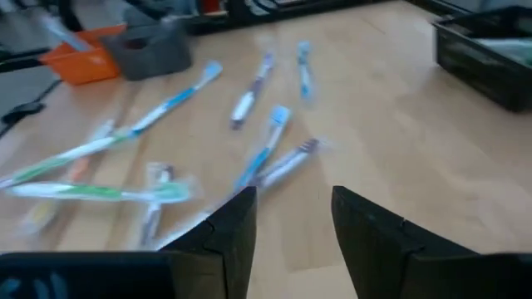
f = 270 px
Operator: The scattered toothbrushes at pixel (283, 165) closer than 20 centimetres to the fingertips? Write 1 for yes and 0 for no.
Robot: 1
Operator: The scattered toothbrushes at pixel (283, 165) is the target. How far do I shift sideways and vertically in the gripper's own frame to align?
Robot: 0.3 centimetres right, 4.2 centimetres down
